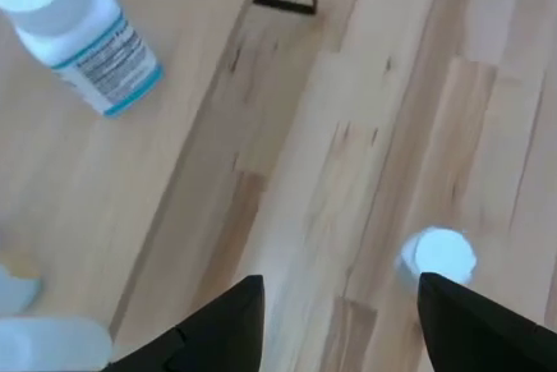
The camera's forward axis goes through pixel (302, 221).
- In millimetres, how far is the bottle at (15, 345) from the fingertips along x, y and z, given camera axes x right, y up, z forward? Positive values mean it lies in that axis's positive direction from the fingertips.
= (-132, -34, 65)
